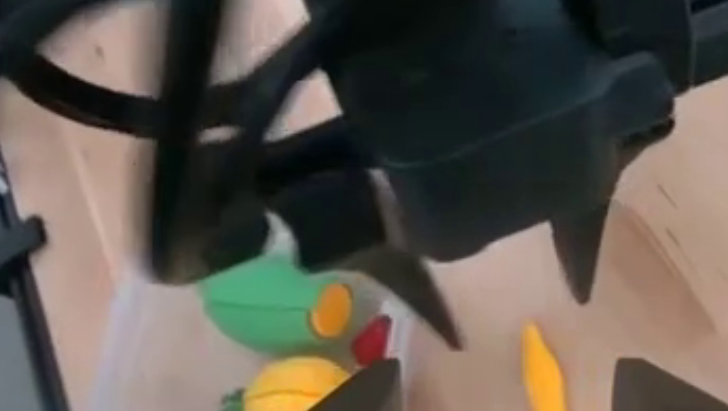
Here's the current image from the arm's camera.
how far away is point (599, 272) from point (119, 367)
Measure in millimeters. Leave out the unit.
287
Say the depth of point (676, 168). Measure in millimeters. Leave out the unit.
315
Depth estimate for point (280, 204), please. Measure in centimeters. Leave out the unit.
18.8
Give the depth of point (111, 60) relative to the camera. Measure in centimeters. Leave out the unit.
54.7
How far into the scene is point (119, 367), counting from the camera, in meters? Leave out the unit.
0.425
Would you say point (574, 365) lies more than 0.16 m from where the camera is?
Yep.
